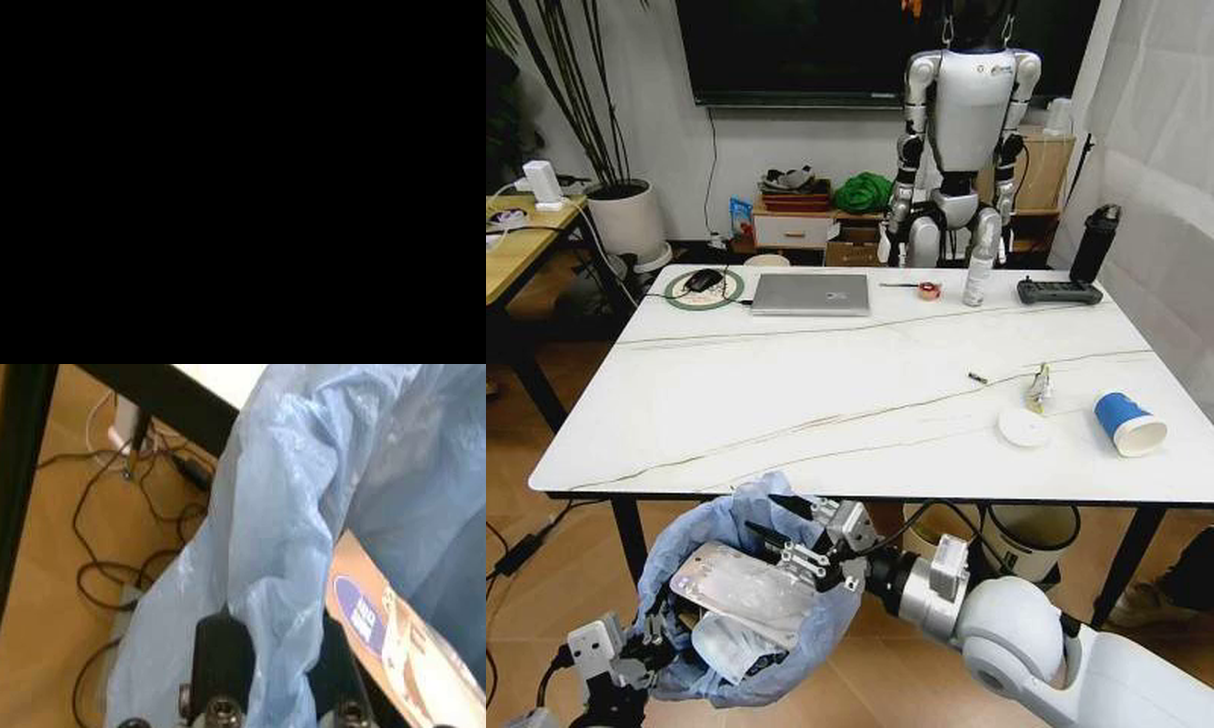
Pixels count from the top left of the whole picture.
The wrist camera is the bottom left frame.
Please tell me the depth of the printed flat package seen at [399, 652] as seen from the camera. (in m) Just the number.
0.162
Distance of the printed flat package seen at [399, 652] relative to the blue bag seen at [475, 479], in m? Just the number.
0.057
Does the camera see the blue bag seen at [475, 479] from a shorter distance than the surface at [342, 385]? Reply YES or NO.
NO
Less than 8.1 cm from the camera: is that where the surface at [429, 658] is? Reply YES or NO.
NO
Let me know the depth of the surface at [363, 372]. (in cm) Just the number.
11.6
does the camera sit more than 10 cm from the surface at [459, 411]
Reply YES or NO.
YES
